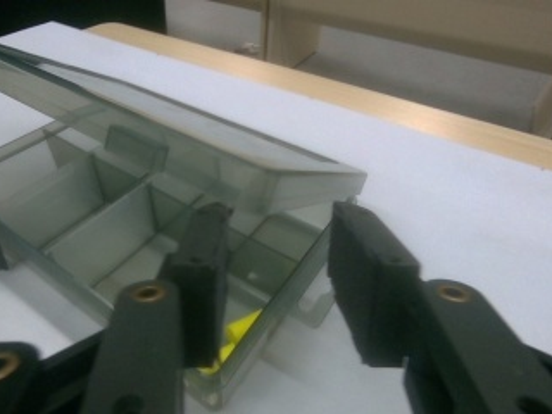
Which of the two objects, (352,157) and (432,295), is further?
(352,157)

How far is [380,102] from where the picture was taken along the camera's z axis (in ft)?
1.38

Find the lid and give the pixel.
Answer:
(166,130)

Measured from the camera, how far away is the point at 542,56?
1350 millimetres

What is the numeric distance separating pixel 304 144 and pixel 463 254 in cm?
14.4

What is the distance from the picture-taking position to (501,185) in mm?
291

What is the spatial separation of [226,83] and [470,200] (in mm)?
253

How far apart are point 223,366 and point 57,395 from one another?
0.09 m

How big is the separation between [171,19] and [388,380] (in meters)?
2.84

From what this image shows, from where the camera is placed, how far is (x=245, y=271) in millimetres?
198

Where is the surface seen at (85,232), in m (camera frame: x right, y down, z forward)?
(-0.093, 0.012, 0.175)

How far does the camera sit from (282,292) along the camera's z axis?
0.515 feet

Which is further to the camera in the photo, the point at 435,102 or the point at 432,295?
the point at 435,102

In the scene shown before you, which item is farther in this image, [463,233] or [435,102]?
[435,102]

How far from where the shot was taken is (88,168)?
22.0 cm

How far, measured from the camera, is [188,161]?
114 millimetres

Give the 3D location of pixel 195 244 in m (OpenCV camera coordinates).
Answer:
(-0.018, 0.008, 0.081)

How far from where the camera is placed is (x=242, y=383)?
17.0 centimetres
